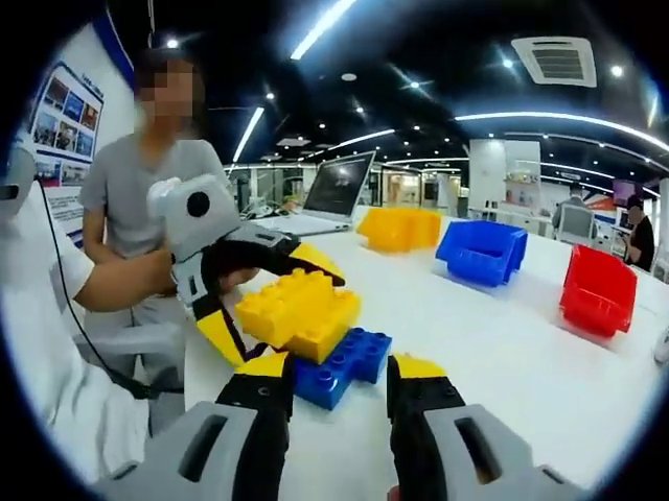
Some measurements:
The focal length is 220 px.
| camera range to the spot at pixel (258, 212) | 1044 mm |
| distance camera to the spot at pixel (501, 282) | 240 mm |
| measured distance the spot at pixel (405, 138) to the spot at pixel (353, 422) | 5685 mm |
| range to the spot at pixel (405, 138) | 4710 mm |
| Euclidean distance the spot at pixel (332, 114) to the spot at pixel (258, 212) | 3871 mm |
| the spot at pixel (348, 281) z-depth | 296 mm |
